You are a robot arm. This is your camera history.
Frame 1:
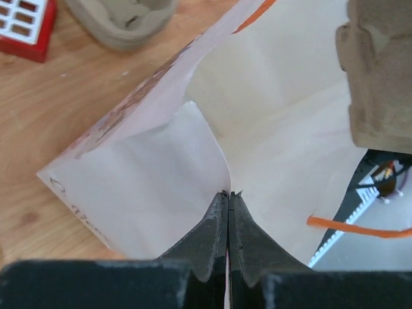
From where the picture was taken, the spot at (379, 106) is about 0.110m away.
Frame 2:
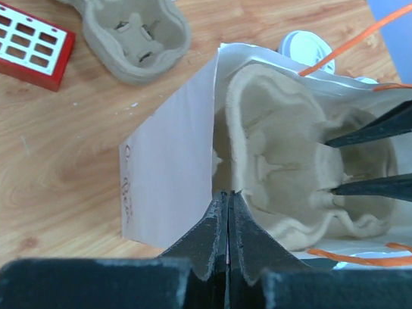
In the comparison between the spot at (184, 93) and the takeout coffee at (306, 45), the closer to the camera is the spot at (184, 93).
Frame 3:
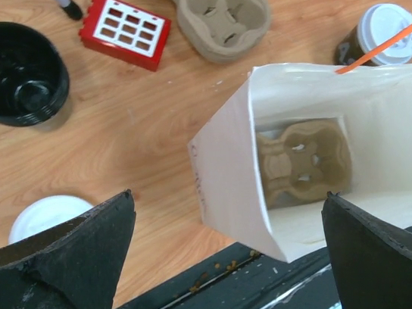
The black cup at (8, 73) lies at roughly 0.360m from the camera.
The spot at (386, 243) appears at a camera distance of 0.085m.
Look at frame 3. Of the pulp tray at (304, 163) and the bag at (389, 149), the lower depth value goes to the bag.
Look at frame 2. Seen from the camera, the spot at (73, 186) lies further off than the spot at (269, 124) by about 0.162m.
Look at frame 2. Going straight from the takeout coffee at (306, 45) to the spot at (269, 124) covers 0.272m.
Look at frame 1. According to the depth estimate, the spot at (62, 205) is 0.368m from the camera.
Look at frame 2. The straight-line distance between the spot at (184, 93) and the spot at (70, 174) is 0.241m.
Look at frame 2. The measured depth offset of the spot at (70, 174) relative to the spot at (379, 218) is 0.136m.
